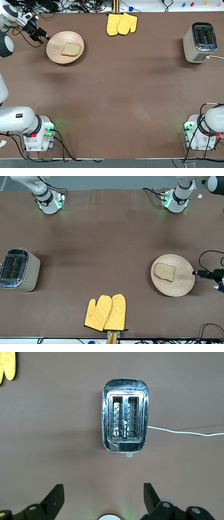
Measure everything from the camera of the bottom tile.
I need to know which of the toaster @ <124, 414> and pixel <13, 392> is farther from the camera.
Pixel <13, 392>.

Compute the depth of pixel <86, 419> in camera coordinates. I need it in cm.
63.1 centimeters.

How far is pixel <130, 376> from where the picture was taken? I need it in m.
0.598 meters.

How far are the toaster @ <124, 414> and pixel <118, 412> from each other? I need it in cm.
6.3 centimeters.

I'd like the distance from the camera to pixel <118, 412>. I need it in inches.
19.8 inches.

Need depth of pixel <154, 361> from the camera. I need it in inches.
23.1 inches.

